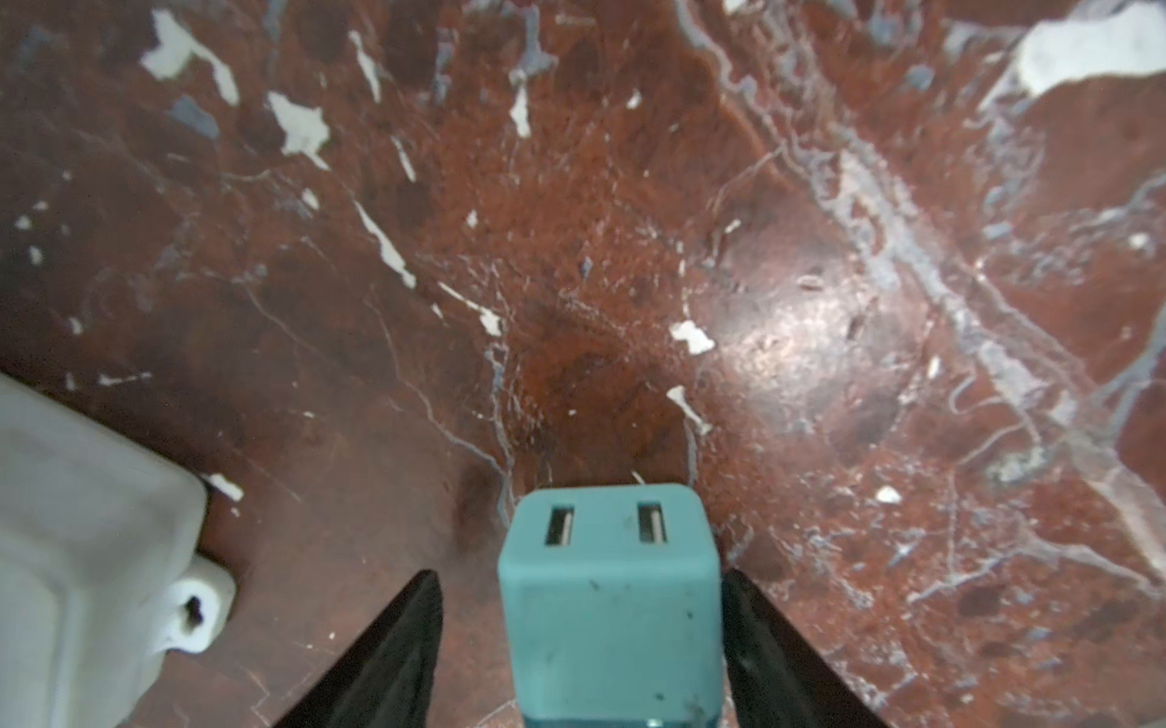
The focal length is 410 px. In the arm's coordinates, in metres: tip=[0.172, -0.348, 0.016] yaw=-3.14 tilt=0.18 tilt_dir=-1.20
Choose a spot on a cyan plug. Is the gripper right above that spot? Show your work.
Cyan plug: at (609, 567)
Spot straight below the gripper: (577, 598)
Gap right in the picture ≈ 0.007 m
Gap up in the picture ≈ 0.024 m
Picture right, in the arm's axes = (cos(yaw), sin(yaw)) = (cos(-3.14), sin(-3.14)) = (-1.000, -0.002)
Picture up, in the arm's axes = (-sin(yaw), cos(yaw)) = (0.002, -1.000)
Move = gap right · picture right + gap up · picture up = 0.007 · (-1.000, -0.002) + 0.024 · (0.002, -1.000) = (-0.007, -0.024) m
Goal = tip + move = (0.172, -0.348) + (-0.007, -0.024) = (0.165, -0.372) m
Distance to move = √((-0.007)² + (-0.024)²) = 0.025 m
Lined up (within 0.02 m)? 0.025 ≥ 0.02, so no
